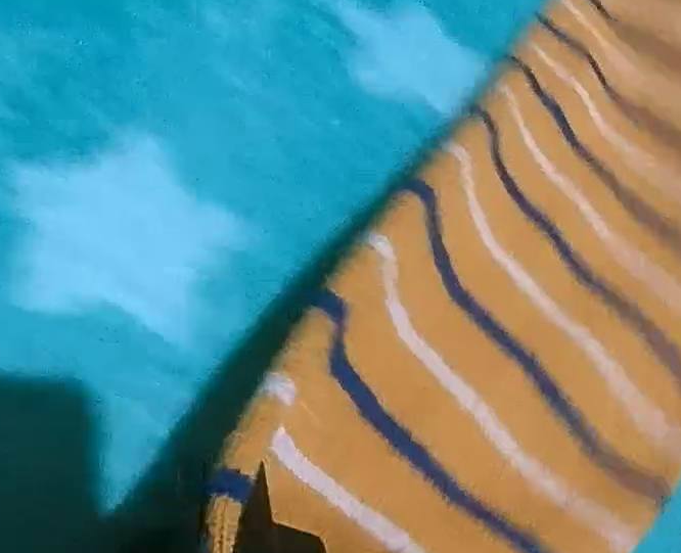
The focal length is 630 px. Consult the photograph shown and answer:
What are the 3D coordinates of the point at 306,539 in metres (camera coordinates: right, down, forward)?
(-0.004, 0.042, 0.095)

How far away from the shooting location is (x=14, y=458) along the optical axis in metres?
0.114

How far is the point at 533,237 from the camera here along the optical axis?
172 mm

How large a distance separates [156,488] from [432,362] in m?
0.069

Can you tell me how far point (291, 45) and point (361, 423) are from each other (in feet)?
0.354

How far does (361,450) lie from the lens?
132mm

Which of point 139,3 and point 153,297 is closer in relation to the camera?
point 153,297

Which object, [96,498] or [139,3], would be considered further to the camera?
[139,3]

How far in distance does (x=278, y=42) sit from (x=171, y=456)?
117mm

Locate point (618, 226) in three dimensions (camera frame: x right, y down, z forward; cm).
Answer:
(9.1, -1.7, 18.9)

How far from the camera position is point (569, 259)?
176 mm

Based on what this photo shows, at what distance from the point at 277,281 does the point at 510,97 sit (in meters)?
0.098

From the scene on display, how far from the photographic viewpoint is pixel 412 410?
140 mm

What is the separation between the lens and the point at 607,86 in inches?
8.38

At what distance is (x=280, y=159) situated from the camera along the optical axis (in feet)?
0.526

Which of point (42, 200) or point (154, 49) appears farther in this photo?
point (154, 49)

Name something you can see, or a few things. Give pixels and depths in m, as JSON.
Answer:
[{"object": "teal star blanket", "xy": [25, 88], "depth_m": 0.138}]

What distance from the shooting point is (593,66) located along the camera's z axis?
213 millimetres
